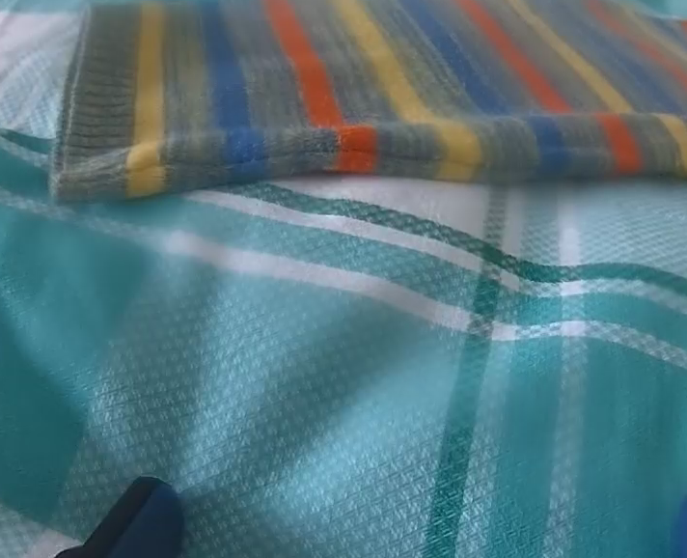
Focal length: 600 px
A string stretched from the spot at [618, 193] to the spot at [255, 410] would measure 0.122 m.
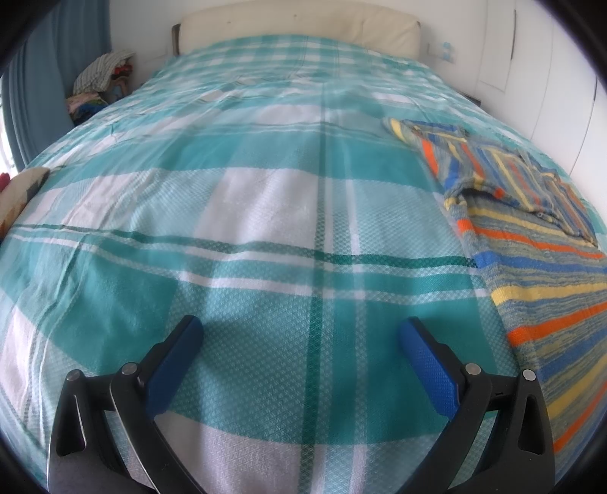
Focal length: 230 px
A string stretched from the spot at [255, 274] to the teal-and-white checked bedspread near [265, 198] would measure 0.059 m.
